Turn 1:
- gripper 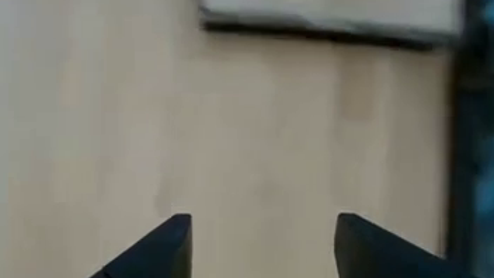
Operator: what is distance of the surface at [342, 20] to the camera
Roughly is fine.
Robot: It's 14 inches away.
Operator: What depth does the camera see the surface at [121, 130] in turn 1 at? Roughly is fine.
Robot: I'd estimate 15 inches.
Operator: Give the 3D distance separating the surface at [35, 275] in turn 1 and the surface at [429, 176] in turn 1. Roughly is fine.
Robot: Approximately 13 inches.
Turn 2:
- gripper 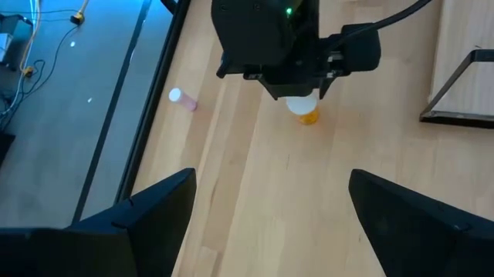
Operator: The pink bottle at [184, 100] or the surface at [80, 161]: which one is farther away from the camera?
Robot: Looks like the surface at [80, 161].
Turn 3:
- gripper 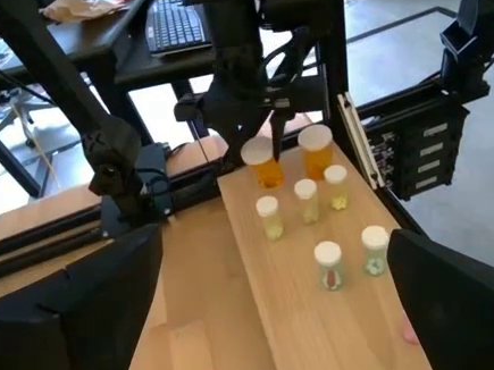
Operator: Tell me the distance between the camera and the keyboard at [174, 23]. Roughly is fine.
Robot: Estimated at 39 inches.
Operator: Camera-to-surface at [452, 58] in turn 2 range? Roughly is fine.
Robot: Estimated at 13 inches.
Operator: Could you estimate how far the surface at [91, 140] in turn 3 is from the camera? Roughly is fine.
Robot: Looks like 20 inches.
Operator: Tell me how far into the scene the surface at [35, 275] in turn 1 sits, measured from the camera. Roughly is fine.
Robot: 14 inches, roughly.
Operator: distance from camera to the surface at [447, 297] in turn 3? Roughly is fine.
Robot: I'd estimate 3 inches.
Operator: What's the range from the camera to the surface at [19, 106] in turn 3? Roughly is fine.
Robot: I'd say 112 inches.
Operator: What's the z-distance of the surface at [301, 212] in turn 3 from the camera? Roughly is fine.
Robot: I'd estimate 19 inches.
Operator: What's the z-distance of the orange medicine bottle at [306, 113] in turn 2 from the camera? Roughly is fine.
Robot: 15 inches from the camera.
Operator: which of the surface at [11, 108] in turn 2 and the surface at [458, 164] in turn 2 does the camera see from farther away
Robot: My answer is the surface at [11, 108] in turn 2.
